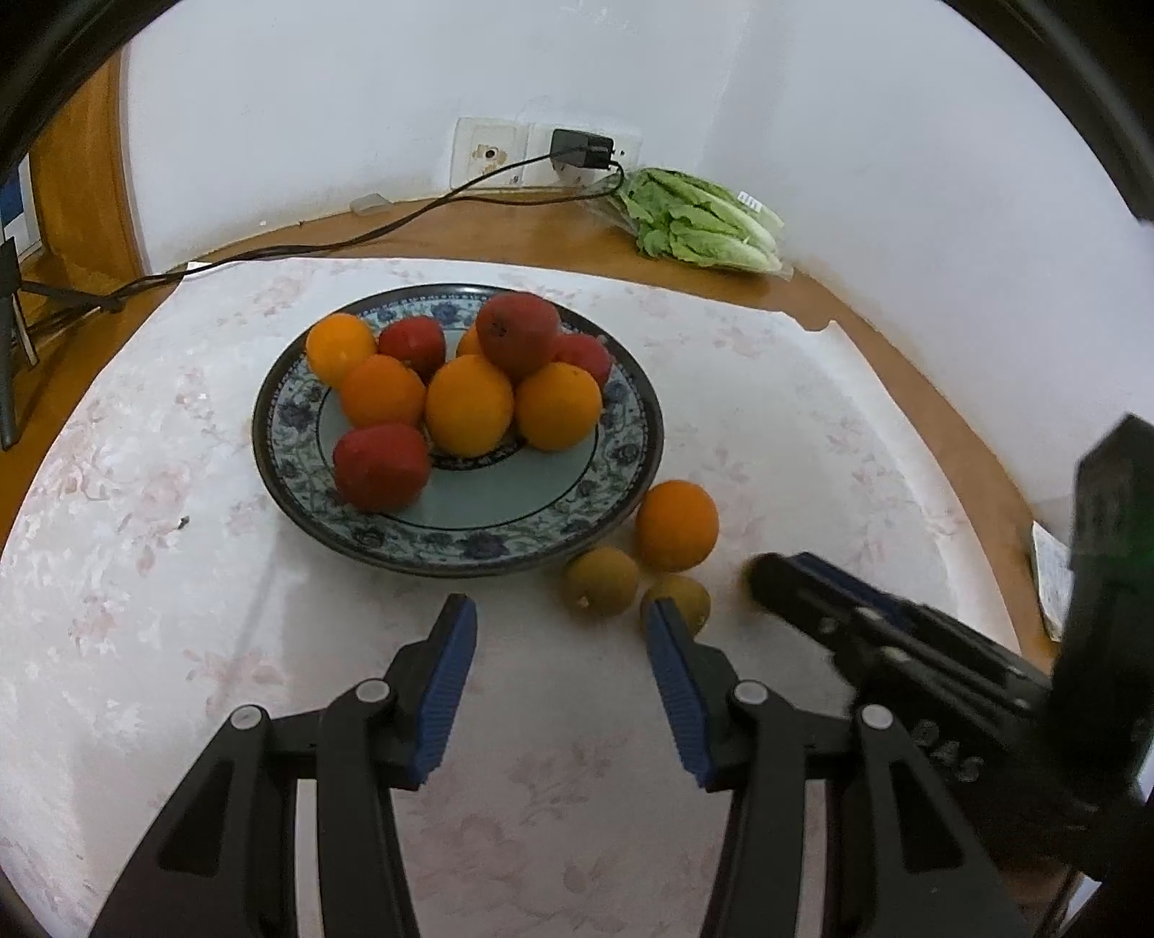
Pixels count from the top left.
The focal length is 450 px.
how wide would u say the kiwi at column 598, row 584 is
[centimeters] Approx. 2.4 cm.
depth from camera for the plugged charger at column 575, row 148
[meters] Approx. 0.353 m.
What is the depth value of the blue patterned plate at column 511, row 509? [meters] Approx. 0.162 m.
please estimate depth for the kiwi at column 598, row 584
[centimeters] Approx. 13.8 cm.
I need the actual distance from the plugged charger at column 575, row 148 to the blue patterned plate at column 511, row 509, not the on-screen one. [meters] Approx. 0.407 m.
